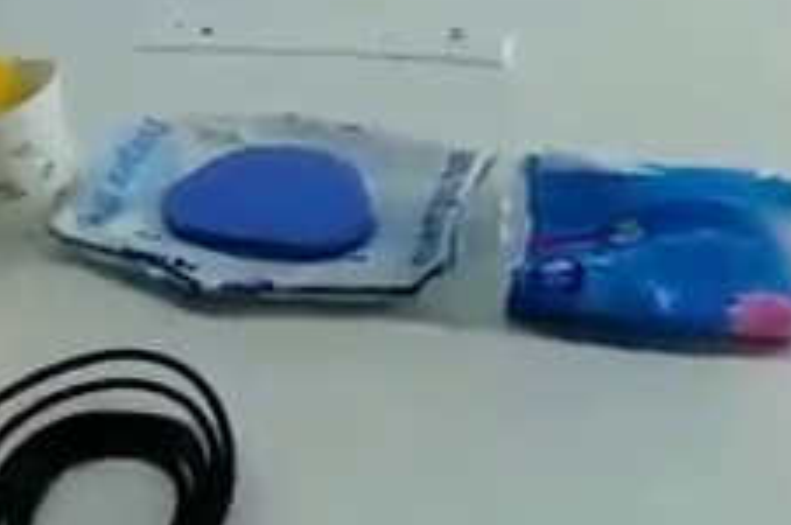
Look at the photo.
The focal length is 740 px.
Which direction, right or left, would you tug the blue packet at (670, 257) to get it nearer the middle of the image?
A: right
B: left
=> B
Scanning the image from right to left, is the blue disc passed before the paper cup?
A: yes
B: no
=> A
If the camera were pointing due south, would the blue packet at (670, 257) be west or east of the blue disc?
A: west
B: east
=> A
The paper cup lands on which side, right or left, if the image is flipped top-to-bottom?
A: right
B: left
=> B
